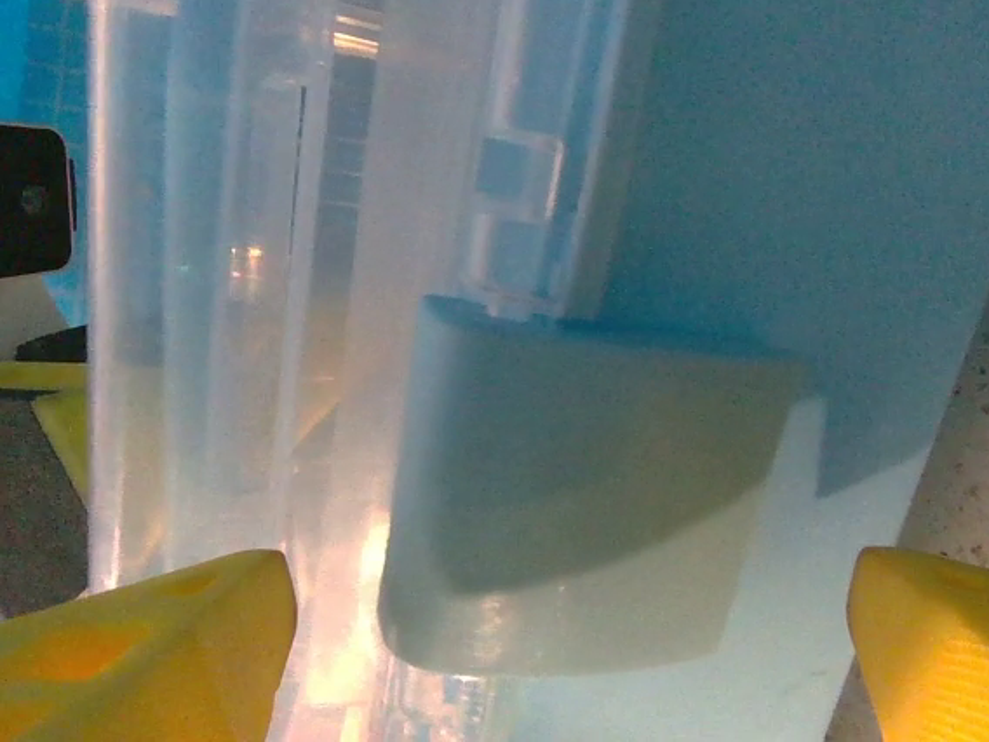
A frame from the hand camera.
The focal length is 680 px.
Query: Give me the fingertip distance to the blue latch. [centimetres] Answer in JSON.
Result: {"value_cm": 1.9}
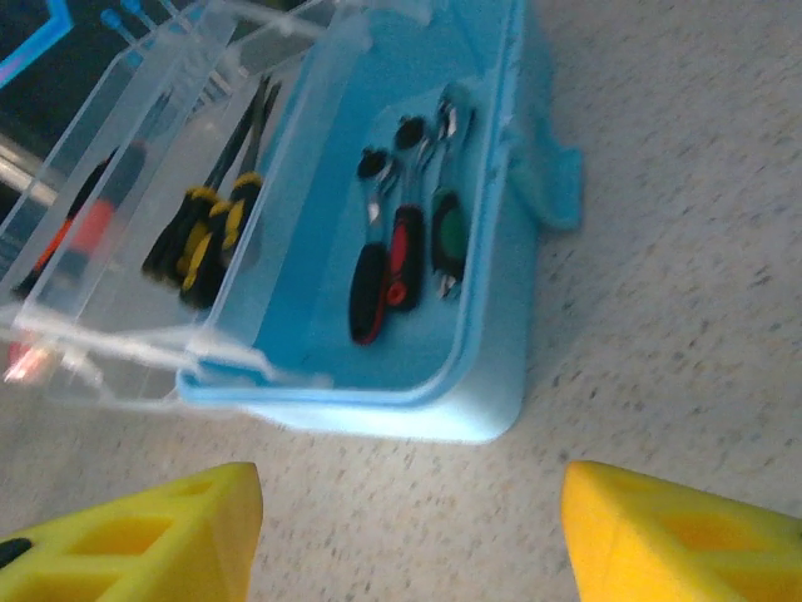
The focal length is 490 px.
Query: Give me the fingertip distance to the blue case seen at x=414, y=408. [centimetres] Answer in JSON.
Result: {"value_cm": 6.3}
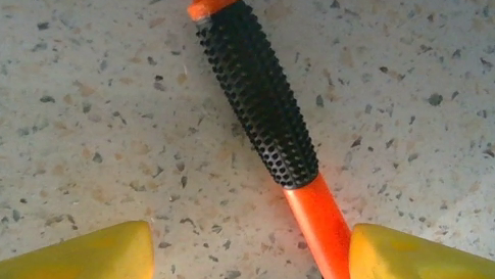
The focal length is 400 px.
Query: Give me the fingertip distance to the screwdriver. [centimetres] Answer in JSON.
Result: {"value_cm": 3.6}
